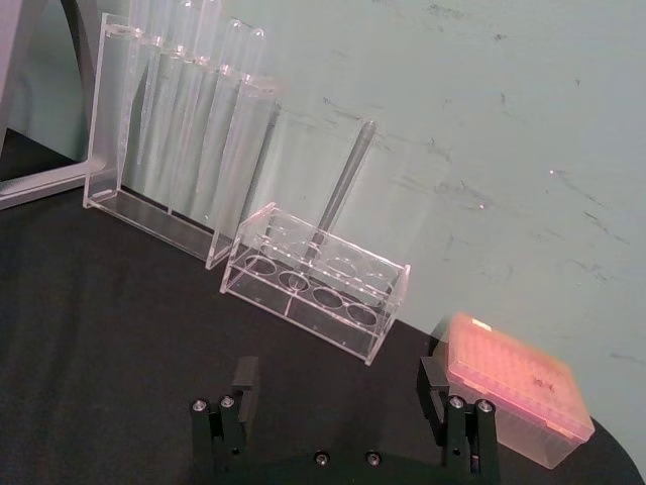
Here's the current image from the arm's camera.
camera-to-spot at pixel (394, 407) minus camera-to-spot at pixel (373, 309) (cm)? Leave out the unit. -9.5
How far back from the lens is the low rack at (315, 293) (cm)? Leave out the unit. 41.0
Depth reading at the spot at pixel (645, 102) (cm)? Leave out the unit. 30.8
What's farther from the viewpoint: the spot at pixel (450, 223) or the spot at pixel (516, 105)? spot at pixel (450, 223)
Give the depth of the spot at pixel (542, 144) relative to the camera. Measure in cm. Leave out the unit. 33.9
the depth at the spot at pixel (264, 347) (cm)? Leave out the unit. 33.2
